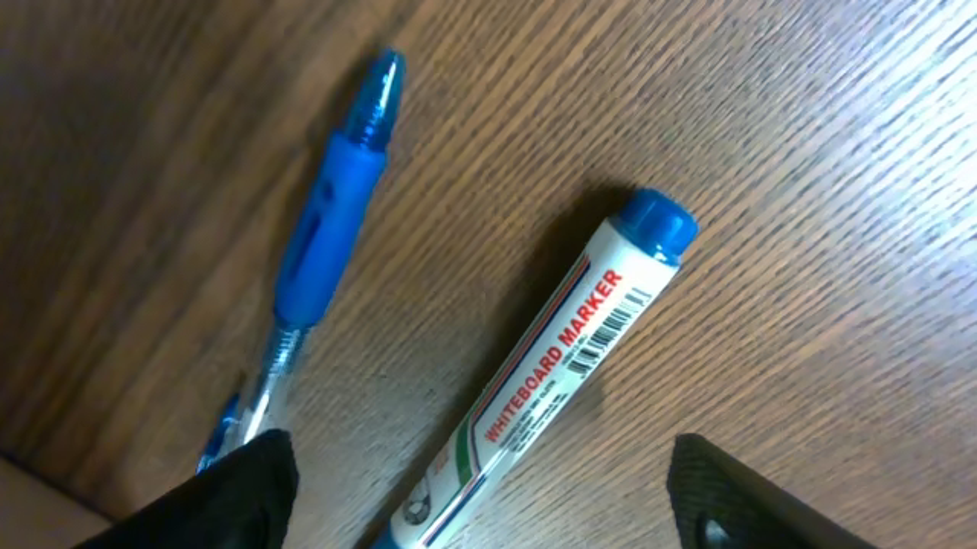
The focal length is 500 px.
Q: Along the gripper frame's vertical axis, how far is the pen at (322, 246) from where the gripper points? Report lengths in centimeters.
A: up 4 cm
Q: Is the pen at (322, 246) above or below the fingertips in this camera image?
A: above
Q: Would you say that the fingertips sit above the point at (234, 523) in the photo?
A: yes
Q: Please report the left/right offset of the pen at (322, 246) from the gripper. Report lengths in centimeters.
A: left 3 cm
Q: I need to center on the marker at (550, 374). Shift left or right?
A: right
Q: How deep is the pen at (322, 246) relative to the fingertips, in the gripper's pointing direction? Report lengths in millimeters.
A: 17 mm
